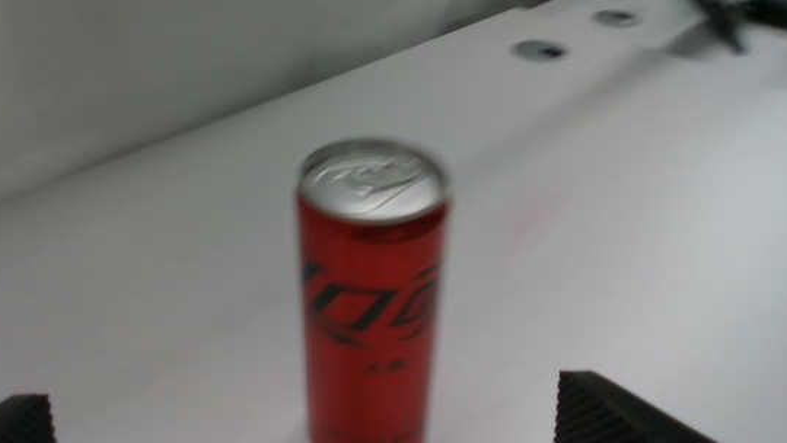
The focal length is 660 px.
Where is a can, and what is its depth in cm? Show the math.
Pixel: (370, 300)
Edges: (302, 290), (439, 290)
Size in the image = 439 - 302 = 137 px
True size ≈ 4.7 cm
Depth = focal length × true size / size in the image = 660 × 4.7 / 137 = 22.6 cm
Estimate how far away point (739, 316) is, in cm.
33.2
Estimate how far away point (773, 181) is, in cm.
41.6
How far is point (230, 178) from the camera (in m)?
0.440
